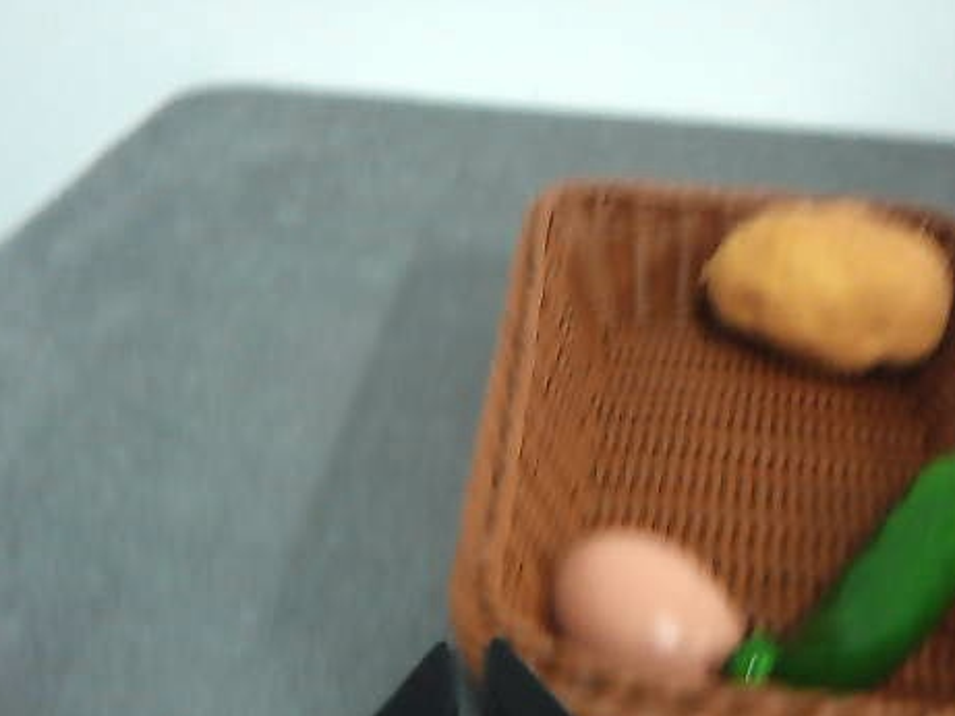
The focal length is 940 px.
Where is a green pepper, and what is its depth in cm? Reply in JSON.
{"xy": [904, 565], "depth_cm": 26.7}
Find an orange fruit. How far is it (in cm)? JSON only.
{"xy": [829, 286], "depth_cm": 35.7}
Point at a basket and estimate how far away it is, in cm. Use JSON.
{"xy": [622, 400], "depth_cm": 37.7}
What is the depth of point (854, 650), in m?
0.246
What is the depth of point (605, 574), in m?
0.247
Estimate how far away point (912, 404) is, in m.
0.378
